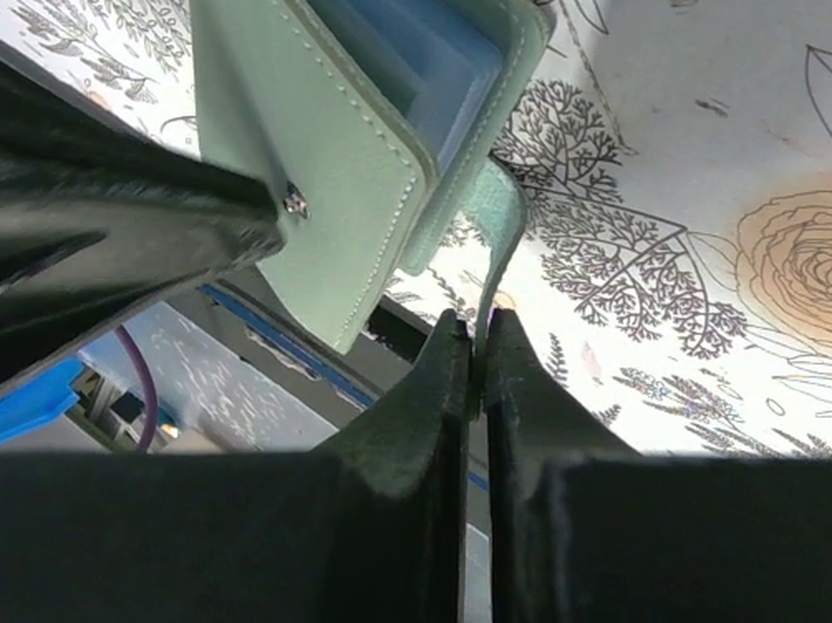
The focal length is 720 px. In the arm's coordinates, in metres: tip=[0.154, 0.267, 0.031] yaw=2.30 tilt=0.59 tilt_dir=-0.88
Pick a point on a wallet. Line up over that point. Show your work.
Wallet: at (304, 126)
Spot straight below the gripper: (547, 237)
Error right in the picture ≈ -0.035 m
Error up in the picture ≈ 0.038 m
Picture right, in the arm's axes = (cos(yaw), sin(yaw)) = (cos(2.30), sin(2.30)) = (-0.666, 0.746)
Picture up, in the arm's axes = (-sin(yaw), cos(yaw)) = (-0.746, -0.666)
Move = error right × picture right + error up × picture up = -0.035 × (-0.666, 0.746) + 0.038 × (-0.746, -0.666) = (-0.005, -0.051) m
Goal = tip + move = (0.154, 0.267) + (-0.005, -0.051) = (0.149, 0.216) m
Distance to move = √((-0.005)² + (-0.051)²) = 0.051 m
Lined up before the move (within 0.02 m)? 0.051 ≥ 0.02, so no
